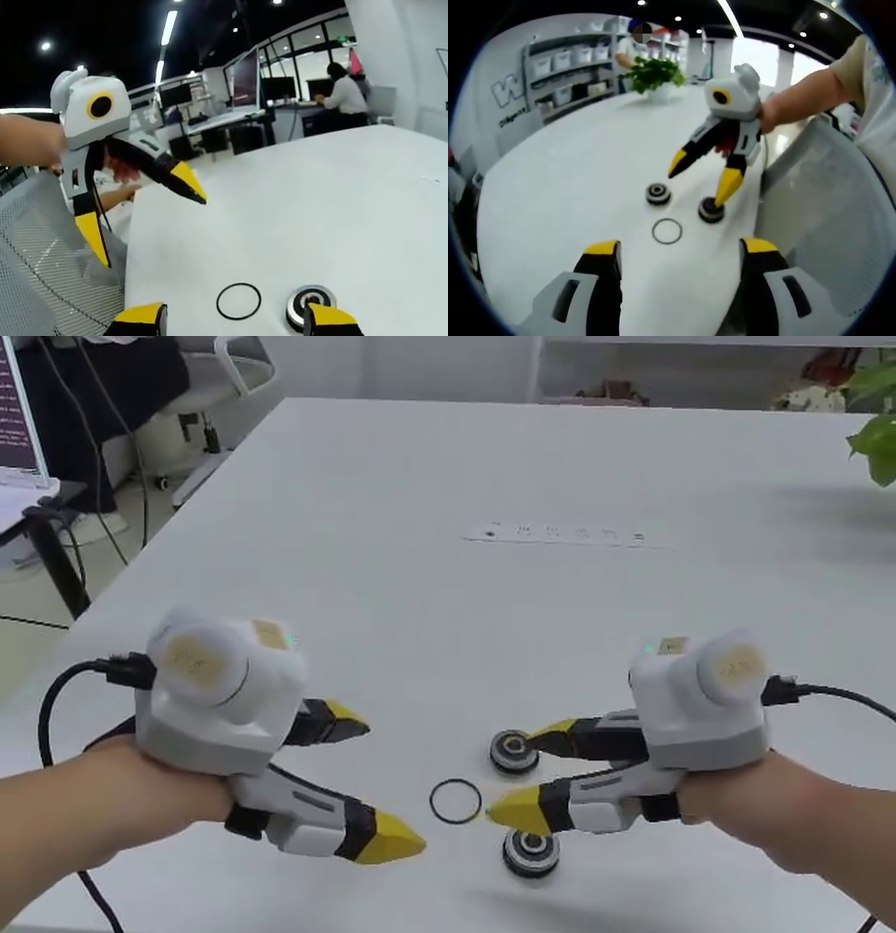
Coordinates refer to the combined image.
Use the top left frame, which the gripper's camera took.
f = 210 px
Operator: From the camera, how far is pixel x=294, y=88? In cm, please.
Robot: about 249.0 centimetres
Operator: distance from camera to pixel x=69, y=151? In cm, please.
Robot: about 17.2 centimetres
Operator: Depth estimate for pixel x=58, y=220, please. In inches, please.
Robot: about 8.5 inches
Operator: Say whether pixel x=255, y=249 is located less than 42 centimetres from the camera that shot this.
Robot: yes
